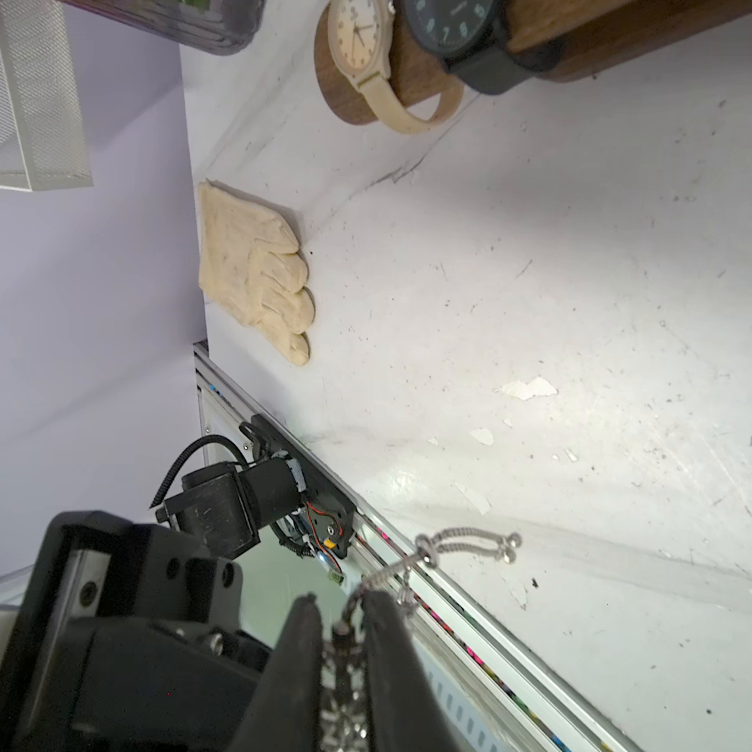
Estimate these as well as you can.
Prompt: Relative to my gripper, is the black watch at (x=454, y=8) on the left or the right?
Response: Right for the black watch at (x=454, y=8).

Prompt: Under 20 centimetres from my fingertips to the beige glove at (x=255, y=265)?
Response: no

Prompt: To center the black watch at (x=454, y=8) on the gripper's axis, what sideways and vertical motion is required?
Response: Move the gripper 37 millimetres to the right and 120 millimetres up.

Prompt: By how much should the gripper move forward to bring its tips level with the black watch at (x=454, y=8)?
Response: Approx. 120 millimetres.

